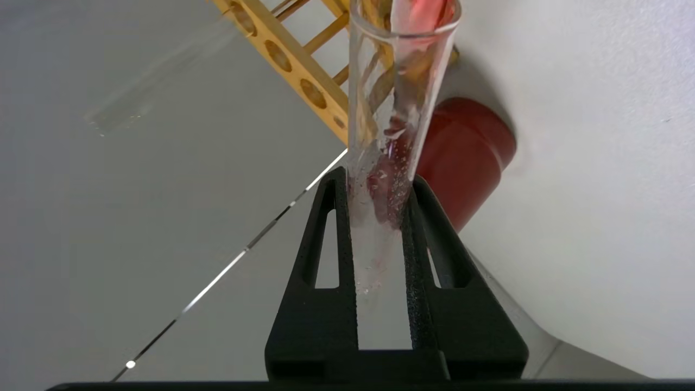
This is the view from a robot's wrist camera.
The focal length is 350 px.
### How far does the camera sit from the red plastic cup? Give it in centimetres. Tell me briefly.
It's roughly 23.2cm from the lens.

